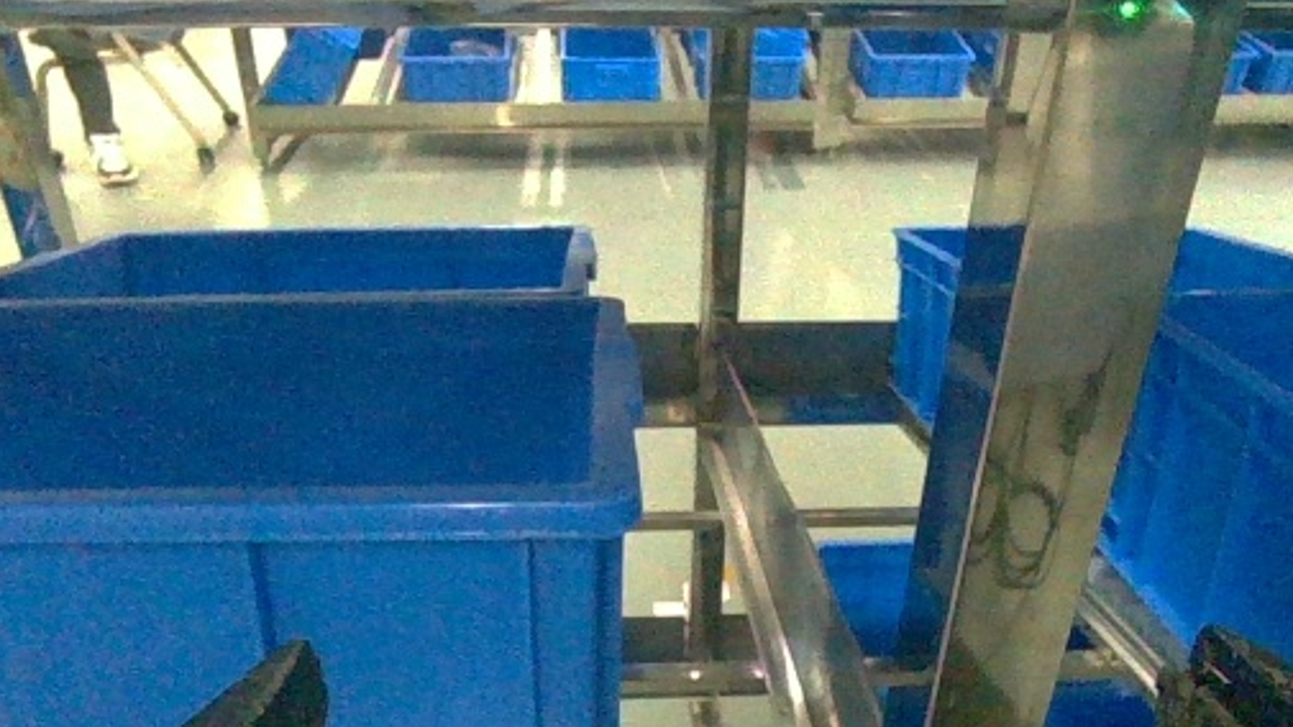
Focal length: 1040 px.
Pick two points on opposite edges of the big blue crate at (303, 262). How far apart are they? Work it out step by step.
Actual size ~ 47.9 cm
Edges: (11, 267), (594, 259)
Apparent size = sqrt((594 - 11)**2 + (267 - 259)**2) = 583 px
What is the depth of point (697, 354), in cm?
107.4
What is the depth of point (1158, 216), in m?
0.235
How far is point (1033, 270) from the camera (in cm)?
24.0
